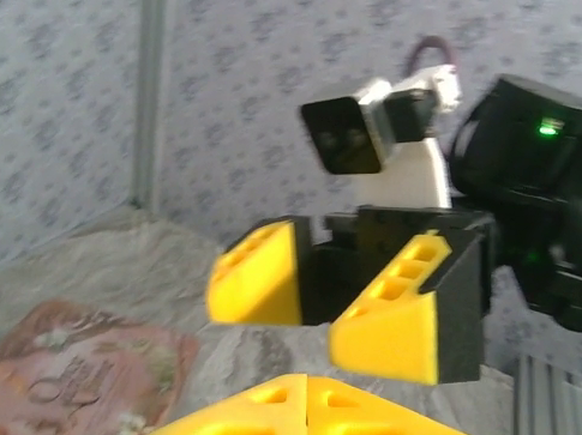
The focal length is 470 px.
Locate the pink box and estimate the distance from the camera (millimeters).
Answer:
[42,399], 408 millimeters

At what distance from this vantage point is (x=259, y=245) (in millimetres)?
240

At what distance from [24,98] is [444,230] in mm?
623

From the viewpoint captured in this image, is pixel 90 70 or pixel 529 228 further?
pixel 90 70

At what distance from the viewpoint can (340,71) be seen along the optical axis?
693mm

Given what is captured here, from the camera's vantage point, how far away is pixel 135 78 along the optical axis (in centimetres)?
80.8

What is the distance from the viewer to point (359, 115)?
0.214 metres

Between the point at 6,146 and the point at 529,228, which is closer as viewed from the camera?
the point at 529,228

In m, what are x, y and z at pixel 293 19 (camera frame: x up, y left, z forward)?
(0.290, -0.004, 0.693)

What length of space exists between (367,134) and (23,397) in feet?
1.248

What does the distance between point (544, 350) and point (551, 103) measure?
0.597 metres

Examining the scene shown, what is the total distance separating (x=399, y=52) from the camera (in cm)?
65.0

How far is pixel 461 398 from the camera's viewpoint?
62.7cm

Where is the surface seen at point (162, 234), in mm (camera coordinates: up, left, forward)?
(-29, 221, 817)

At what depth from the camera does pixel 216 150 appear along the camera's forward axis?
2.741 feet

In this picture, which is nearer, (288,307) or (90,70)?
(288,307)

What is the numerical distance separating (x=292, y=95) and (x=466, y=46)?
262 mm

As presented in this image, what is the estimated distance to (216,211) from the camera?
88.5 centimetres
